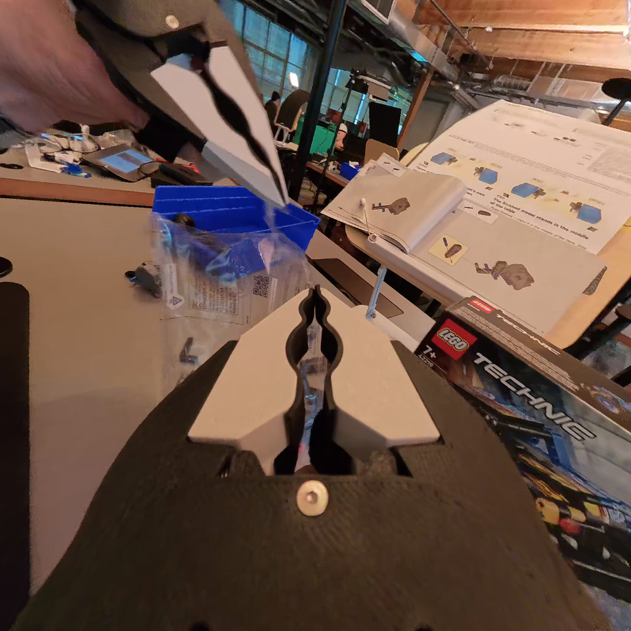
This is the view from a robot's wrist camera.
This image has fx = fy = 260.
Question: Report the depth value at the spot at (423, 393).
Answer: Approx. 7.5 cm

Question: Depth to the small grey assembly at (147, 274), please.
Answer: Approx. 39.3 cm

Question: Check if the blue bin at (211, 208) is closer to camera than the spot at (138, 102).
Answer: No

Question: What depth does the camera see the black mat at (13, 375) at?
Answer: Approx. 25.6 cm

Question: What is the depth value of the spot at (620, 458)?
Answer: Approx. 18.2 cm

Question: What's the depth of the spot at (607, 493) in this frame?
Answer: Approx. 19.0 cm

